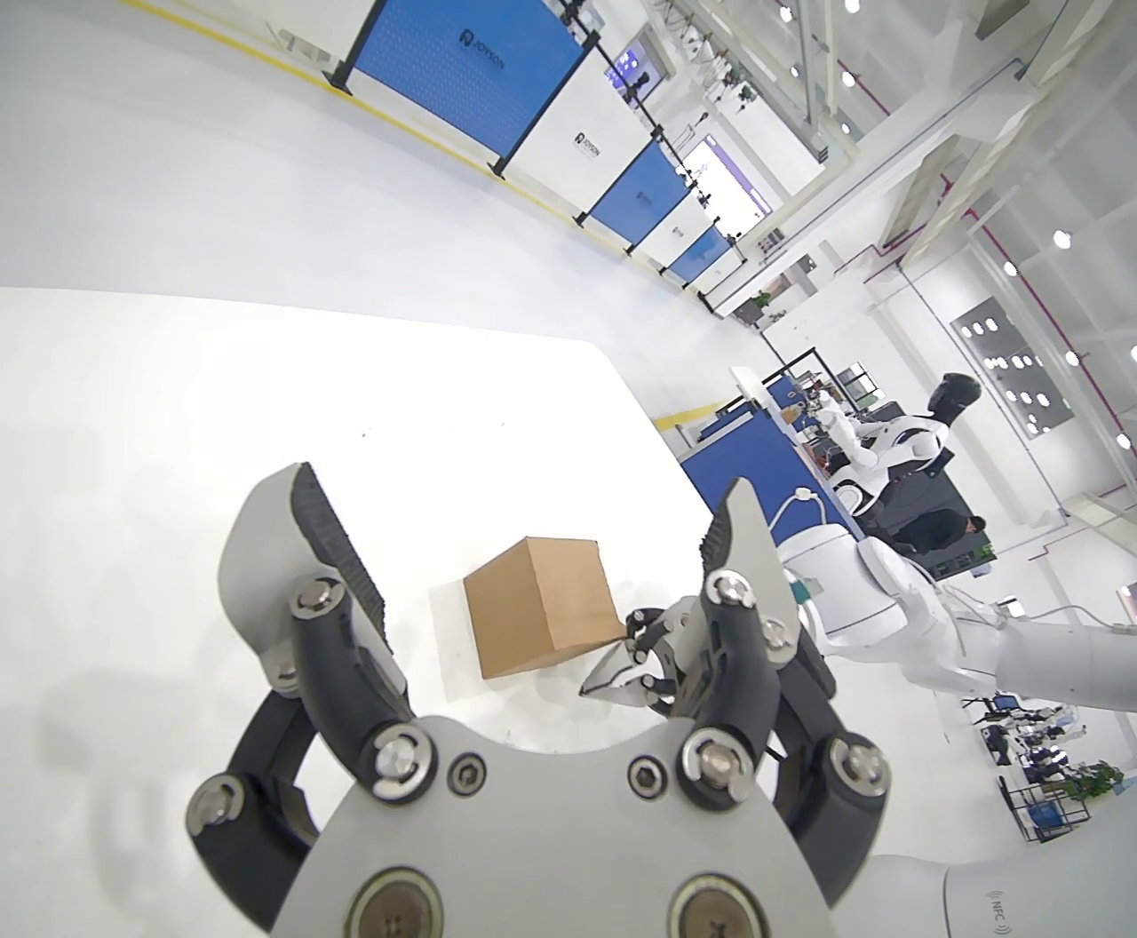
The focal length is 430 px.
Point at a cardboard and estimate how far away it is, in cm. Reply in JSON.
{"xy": [543, 607], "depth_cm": 28.5}
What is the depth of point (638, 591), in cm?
51.3
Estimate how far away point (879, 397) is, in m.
5.757
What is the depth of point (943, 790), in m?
3.481
